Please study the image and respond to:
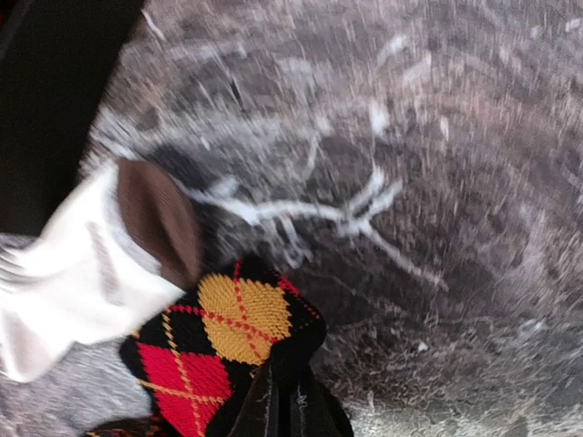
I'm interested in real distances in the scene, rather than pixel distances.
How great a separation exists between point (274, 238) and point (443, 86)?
107mm

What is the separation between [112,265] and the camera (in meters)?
0.13

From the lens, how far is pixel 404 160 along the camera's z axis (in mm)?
125

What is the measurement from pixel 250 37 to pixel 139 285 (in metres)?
0.14

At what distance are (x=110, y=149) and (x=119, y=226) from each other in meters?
0.06

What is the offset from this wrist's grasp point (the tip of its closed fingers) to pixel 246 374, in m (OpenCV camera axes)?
(-0.013, 0.000, 0.002)

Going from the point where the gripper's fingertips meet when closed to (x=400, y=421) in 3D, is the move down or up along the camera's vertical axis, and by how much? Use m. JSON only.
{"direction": "down", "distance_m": 0.037}

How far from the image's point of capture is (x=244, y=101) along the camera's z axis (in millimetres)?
141

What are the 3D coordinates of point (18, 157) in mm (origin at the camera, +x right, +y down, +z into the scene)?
(-123, -29, 107)

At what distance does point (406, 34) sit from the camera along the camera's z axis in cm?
13.2

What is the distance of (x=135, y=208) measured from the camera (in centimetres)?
11.7

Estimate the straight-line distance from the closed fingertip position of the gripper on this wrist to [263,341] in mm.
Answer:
14

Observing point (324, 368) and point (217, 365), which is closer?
point (217, 365)

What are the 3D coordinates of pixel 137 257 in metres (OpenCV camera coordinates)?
(-0.059, 0.015, 0.117)

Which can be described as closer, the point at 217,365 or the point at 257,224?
the point at 217,365

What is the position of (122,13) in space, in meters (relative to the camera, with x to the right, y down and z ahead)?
(-0.098, -0.126, 0.145)

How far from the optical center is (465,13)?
0.13 m

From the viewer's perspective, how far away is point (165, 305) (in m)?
0.12

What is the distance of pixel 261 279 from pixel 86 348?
11.9 cm

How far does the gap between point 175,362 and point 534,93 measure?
0.21m

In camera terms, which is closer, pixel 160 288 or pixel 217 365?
pixel 217 365

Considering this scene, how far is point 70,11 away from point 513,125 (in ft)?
0.75

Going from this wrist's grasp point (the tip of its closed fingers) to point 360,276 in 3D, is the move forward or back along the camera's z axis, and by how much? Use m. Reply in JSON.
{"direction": "forward", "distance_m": 0.029}

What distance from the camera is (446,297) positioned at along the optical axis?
0.12m

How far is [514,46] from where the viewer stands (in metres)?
0.12
